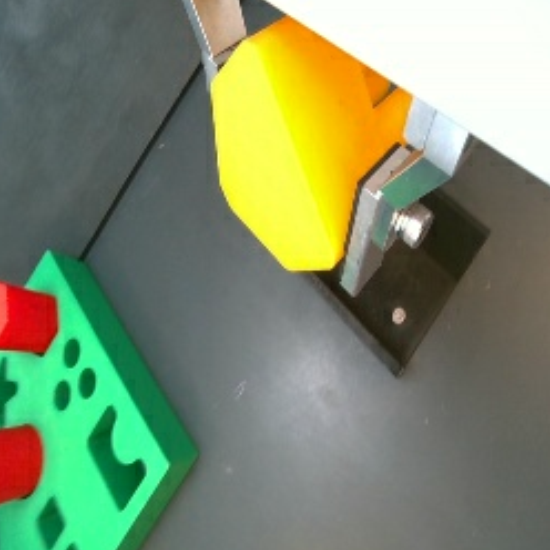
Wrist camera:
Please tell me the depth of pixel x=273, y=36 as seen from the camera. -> ~11.4 centimetres.
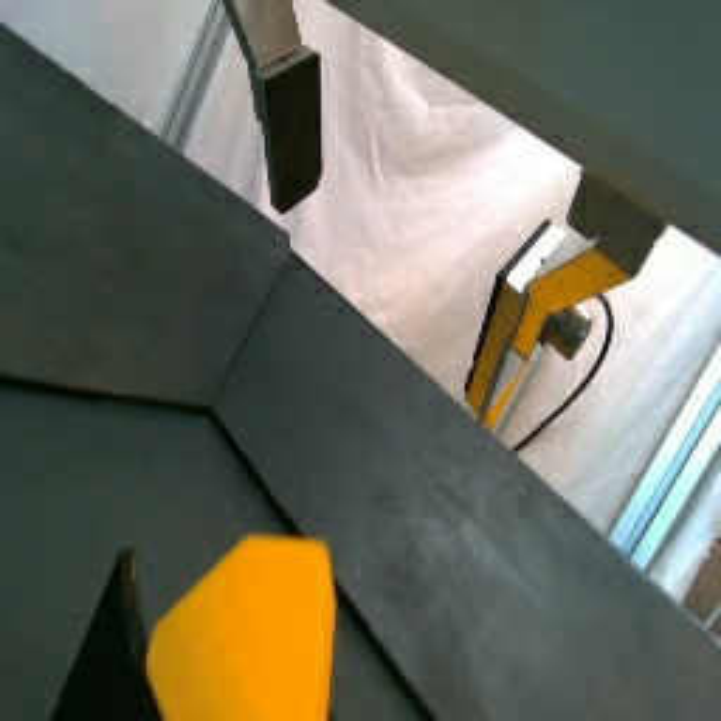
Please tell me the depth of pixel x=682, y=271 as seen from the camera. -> ~47.5 centimetres.
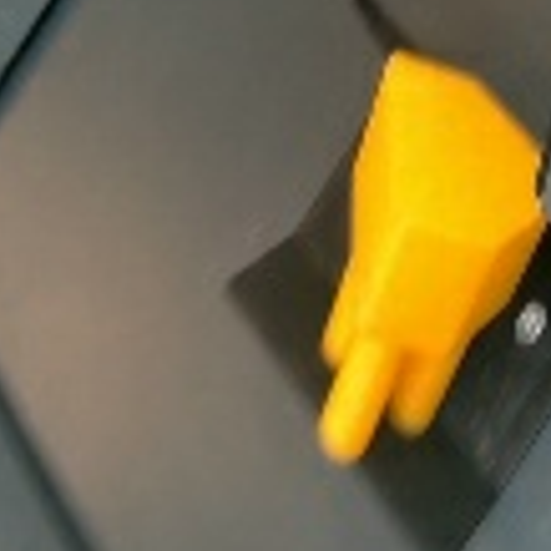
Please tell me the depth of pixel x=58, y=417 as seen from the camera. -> ~40.0 centimetres.
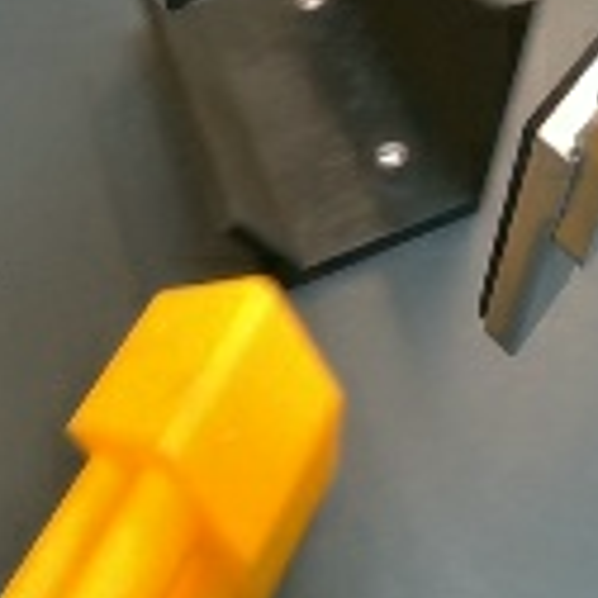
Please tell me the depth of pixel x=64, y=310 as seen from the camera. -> ~25.5 centimetres.
